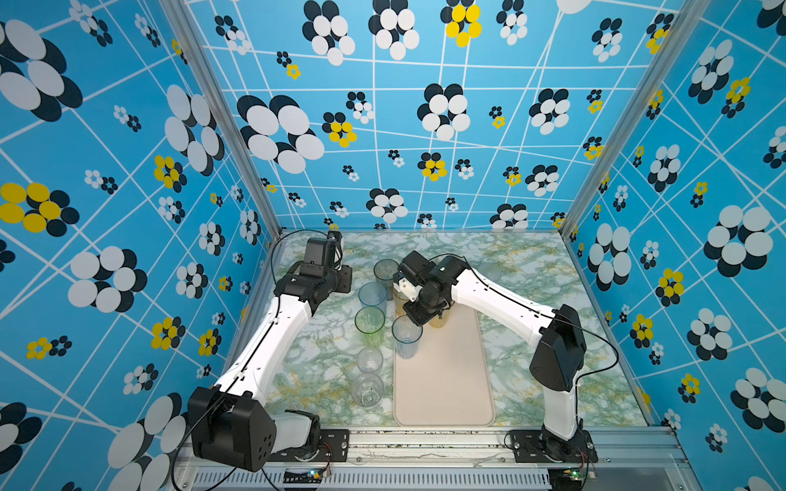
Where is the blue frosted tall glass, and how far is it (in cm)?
(372, 293), 94.4 cm
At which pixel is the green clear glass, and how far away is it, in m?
(369, 319), 0.892 m
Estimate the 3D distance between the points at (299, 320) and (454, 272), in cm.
30.2
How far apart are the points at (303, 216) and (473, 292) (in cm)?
88.0
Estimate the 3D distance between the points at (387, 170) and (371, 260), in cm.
33.3
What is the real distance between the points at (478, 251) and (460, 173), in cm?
30.3
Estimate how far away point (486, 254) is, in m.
1.154
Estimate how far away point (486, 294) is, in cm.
55.1
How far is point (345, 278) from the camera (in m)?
0.734
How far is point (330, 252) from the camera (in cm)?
63.2
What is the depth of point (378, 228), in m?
1.274
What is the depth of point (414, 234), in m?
1.225
